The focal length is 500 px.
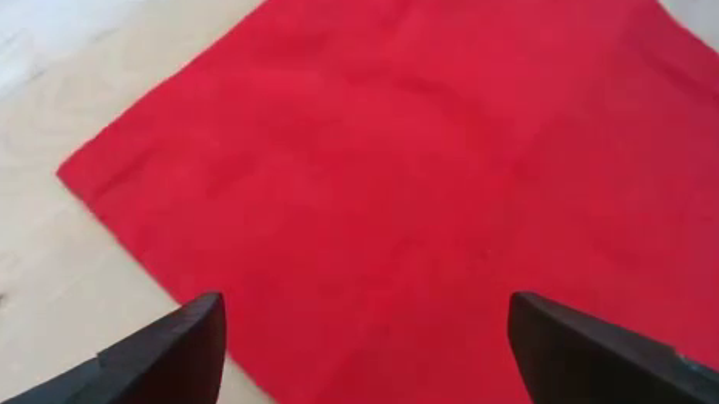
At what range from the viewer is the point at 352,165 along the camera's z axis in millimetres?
176

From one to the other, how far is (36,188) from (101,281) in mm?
38

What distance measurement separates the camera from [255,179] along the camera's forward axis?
0.167 metres

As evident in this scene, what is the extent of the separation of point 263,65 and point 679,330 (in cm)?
17.2

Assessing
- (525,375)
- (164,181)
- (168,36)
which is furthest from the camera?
(168,36)

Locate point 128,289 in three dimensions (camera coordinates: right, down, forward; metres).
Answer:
(-0.070, 0.026, 0.145)

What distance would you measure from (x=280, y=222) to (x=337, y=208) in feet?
0.065

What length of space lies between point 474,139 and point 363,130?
41 millimetres

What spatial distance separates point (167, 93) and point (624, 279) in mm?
171

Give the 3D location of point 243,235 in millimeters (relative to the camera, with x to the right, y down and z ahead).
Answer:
(-38, 11, 158)

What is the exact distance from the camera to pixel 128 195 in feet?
0.514

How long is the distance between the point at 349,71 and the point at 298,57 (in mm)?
20

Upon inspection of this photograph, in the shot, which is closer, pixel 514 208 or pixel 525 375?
pixel 525 375

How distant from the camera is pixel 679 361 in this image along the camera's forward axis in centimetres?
7.6

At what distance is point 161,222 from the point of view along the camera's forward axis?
15.5 cm

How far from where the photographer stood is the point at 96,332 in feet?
0.455

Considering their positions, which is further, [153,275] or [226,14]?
[226,14]

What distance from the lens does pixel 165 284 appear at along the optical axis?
5.82 inches

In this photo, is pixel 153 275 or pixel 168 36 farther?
pixel 168 36

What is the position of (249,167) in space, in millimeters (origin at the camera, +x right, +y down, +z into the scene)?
(-38, -12, 168)

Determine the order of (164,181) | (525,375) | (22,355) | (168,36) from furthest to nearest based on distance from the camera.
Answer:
(168,36)
(164,181)
(22,355)
(525,375)

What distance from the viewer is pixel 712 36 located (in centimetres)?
23.7

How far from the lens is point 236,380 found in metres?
0.141
